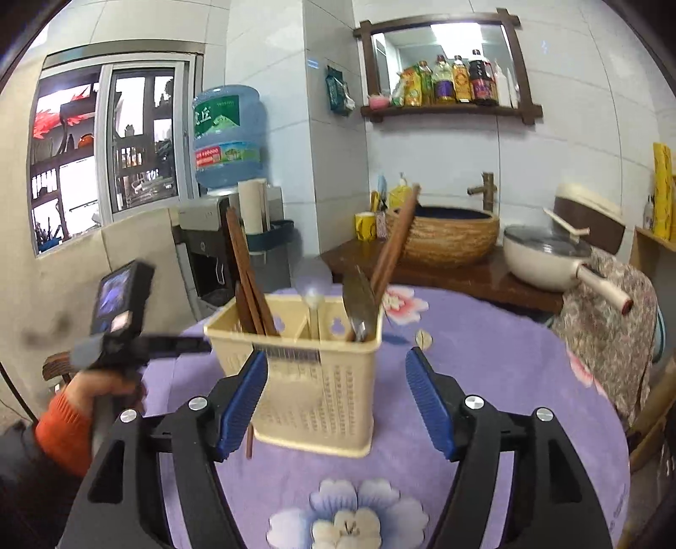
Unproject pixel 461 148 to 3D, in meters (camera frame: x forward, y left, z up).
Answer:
(0.860, -0.500, 0.553)

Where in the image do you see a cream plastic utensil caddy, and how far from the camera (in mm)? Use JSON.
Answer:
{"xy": [312, 380], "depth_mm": 188}

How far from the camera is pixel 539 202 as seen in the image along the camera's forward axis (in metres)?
0.757

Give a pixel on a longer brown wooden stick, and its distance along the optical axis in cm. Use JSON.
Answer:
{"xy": [395, 240], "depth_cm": 21.3}

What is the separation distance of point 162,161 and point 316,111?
70.6cm

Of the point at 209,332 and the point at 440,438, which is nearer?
the point at 440,438

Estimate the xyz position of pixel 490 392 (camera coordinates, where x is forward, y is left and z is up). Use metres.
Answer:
(0.276, -0.200, -0.141)

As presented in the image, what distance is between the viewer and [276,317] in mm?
252

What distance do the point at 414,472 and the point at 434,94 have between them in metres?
1.130

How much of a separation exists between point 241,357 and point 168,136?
116.2 centimetres

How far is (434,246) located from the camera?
26.40 inches

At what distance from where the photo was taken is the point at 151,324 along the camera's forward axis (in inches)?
33.91

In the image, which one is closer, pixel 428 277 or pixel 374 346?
pixel 374 346

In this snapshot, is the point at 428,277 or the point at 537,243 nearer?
the point at 537,243

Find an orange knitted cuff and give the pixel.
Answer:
(63, 417)

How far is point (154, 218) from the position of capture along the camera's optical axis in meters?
0.813

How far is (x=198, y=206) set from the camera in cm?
76.8

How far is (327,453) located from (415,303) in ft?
1.213

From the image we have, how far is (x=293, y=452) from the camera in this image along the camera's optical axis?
237 millimetres

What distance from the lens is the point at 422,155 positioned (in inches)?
37.83

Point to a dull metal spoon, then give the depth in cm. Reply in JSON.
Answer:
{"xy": [359, 300], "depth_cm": 20.2}
